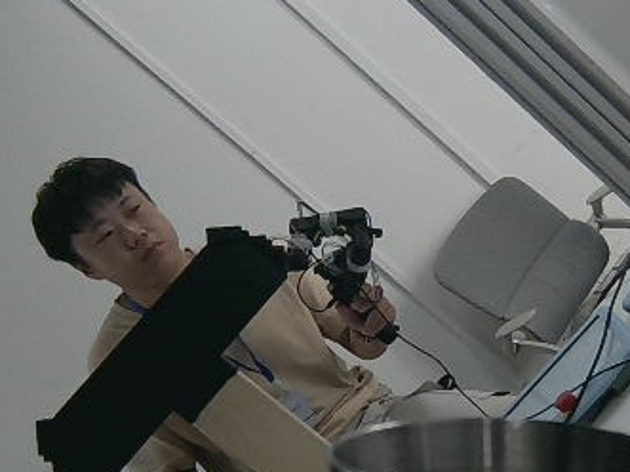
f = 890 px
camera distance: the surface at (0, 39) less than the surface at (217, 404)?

No

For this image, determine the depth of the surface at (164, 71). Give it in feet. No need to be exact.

9

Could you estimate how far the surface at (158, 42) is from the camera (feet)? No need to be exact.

9

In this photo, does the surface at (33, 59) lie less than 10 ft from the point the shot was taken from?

Yes

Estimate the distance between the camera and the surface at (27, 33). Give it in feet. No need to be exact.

9

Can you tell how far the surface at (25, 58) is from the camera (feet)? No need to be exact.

9

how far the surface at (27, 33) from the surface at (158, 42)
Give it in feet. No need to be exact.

1

